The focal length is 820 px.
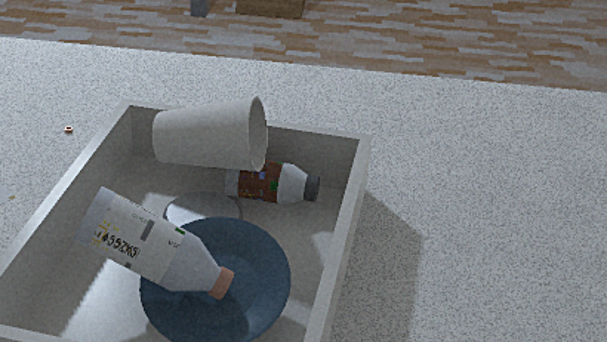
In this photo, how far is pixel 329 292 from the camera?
2.344 feet

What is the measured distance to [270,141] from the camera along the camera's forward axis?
0.953m

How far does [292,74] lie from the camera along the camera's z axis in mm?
1211

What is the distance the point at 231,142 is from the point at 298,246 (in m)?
0.132

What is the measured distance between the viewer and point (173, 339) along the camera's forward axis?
741mm

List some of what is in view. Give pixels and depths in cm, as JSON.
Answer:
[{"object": "bottle", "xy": [273, 184], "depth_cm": 91.0}, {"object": "plate", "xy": [242, 299], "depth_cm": 77.8}]

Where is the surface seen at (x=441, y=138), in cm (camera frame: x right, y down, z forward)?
(17.7, -4.1, 108.6)

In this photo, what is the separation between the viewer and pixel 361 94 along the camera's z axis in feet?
3.851

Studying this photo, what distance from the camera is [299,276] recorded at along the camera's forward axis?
83.8 cm

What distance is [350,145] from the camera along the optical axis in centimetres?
93.6

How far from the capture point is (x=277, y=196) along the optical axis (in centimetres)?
91.4

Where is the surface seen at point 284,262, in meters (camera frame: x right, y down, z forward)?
(-0.018, 0.088, 0.788)
